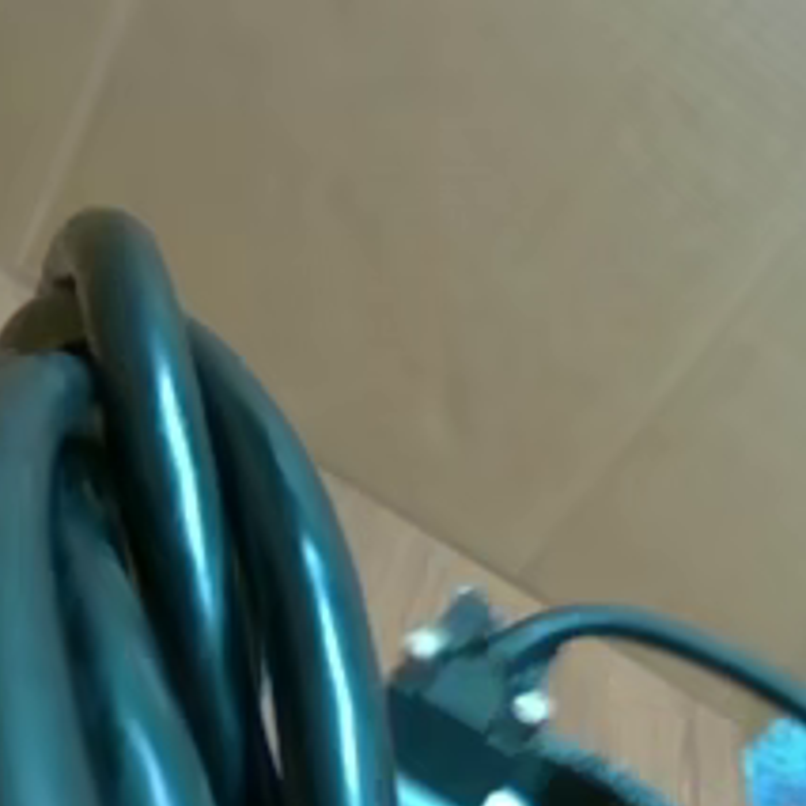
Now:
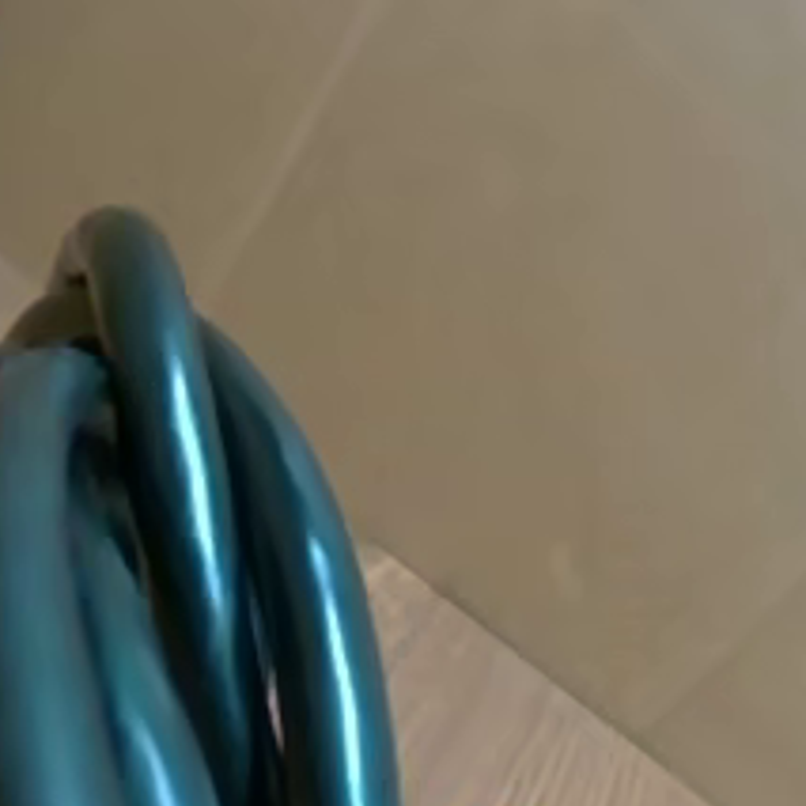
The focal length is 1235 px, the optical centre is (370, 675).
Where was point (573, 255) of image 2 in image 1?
[408, 114]
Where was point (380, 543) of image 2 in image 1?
hidden
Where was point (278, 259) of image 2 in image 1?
[116, 143]
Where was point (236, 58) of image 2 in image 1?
out of view
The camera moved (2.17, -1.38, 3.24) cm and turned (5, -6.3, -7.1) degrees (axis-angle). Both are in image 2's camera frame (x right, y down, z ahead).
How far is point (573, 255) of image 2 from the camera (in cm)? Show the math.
Match in image 1: (408, 114)
Lens distortion: small
With the camera's turn undone = (408, 114) rotated by (-5, 6.3, 7.1) degrees = (602, 250)
Parallax in x = 602 − 573 = 29 px
Pixels from centre = 602 − 370 = 232 px
Depth = (focal length × move right − pixels from centre × move ahead) ÷ parallax = (1235 × 2.17 − 232 × 3.24) ÷ 29 = (2679.95 − 751.68) ÷ 29 = 1928.27 ÷ 29 = 66.5 cm
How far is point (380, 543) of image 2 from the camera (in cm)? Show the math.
Match in image 1: hidden, so can't triangulate
Depth by eye ≈ 78.1 cm
